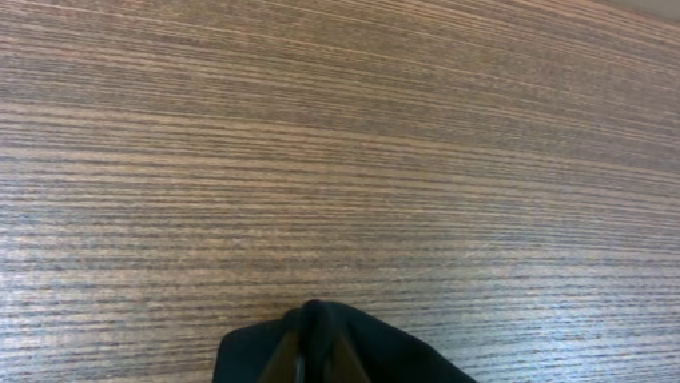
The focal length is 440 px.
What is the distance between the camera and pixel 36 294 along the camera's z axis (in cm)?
10.1

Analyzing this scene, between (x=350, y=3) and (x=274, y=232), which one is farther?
(x=350, y=3)

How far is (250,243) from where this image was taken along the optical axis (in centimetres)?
12.4

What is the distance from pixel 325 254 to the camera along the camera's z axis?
13.1cm

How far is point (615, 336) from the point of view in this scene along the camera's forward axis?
16.0 centimetres

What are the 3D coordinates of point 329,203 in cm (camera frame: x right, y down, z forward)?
(-0.4, 0.4, 13.8)

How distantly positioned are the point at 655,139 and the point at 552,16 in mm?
75

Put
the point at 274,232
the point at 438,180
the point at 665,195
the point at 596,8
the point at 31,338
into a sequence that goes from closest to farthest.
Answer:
the point at 31,338, the point at 274,232, the point at 438,180, the point at 665,195, the point at 596,8

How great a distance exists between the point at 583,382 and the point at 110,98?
0.178 meters

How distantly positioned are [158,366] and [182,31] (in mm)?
102

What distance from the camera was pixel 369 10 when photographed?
17.2cm

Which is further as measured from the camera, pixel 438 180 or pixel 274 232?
pixel 438 180

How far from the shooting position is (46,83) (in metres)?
0.119

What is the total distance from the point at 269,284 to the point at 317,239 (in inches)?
0.80

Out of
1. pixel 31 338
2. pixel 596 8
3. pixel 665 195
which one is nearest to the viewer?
pixel 31 338

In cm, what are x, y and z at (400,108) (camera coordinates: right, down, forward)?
(2.2, -3.0, 16.1)

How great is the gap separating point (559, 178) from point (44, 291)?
0.180 metres

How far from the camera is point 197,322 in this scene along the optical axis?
0.112 metres

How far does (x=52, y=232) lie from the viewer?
107 mm

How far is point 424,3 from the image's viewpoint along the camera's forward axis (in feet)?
0.605

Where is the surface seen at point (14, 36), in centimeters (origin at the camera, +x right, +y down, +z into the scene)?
(-9.4, -4.5, 12.0)

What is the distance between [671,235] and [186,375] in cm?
20.1
